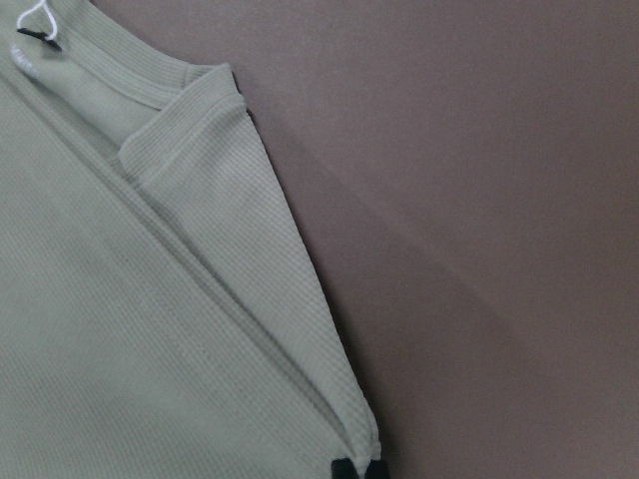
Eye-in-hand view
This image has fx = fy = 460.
Estimate the camera's range to pixel column 122, row 149. -> ~8.4 inches
How far from the camera would you say pixel column 206, row 190 is? -> ~8.1 inches
Is pixel column 208, row 245 set back farther from the camera than pixel column 300, row 444? Reply YES or NO. -> YES
Range to pixel column 297, row 385? -> ~7.0 inches
